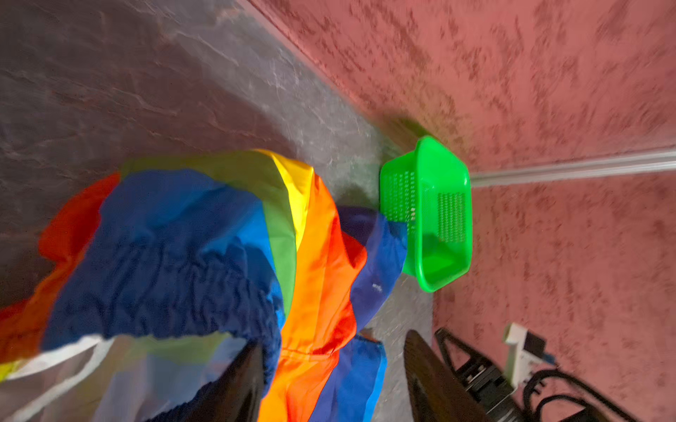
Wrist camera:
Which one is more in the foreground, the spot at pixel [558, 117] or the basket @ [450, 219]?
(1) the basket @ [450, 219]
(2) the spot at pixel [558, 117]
(2)
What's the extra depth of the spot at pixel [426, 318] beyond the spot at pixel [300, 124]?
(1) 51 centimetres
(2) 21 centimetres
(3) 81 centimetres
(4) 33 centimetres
(4)
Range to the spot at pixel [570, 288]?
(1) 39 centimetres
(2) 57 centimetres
(2)
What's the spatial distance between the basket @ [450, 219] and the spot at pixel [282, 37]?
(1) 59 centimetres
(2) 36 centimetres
(1)
